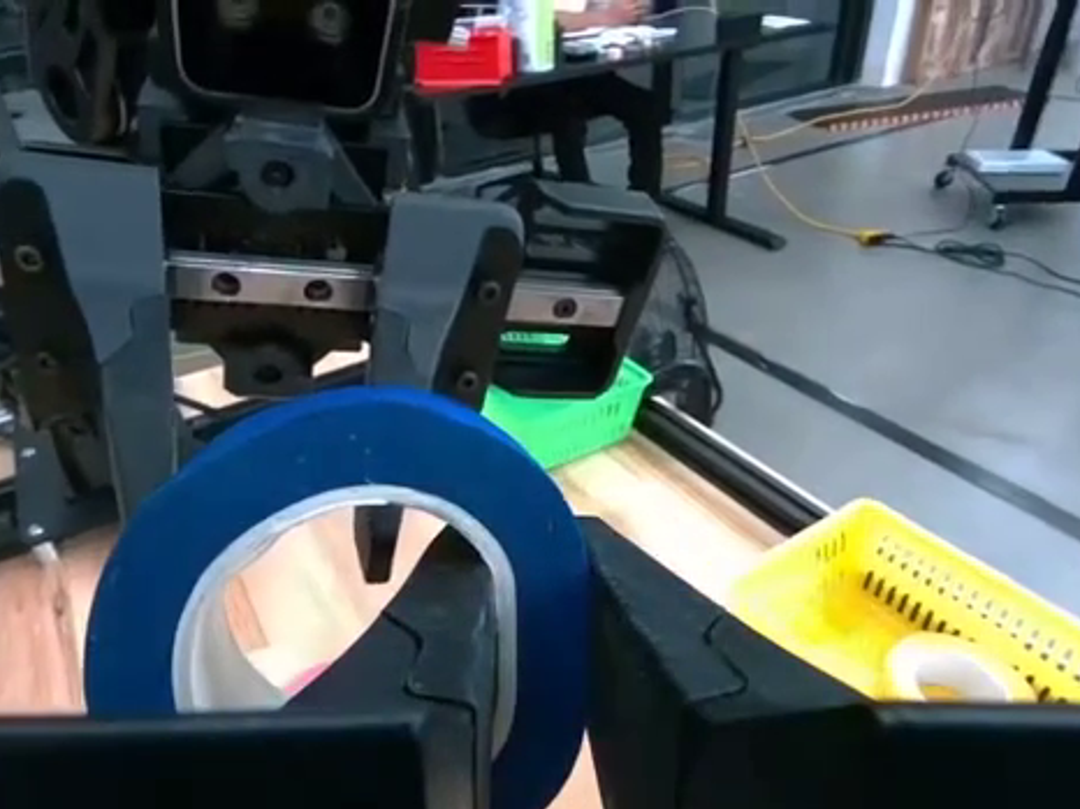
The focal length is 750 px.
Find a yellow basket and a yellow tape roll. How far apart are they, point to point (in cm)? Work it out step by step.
Yellow basket: at (860, 582), depth ≈ 41.8 cm
Yellow tape roll: at (939, 668), depth ≈ 35.5 cm
Gap across the image ≈ 2.8 cm
Depth gap = 41.8 − 35.5 = 6.3 cm
Total distance = √(gap across the image² + depth gap²) = √(2.8² + 6.3²) = 6.9 cm
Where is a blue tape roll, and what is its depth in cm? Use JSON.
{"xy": [341, 439], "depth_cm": 8.0}
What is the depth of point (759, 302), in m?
2.653
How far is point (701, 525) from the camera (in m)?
0.486
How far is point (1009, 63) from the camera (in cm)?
487.2
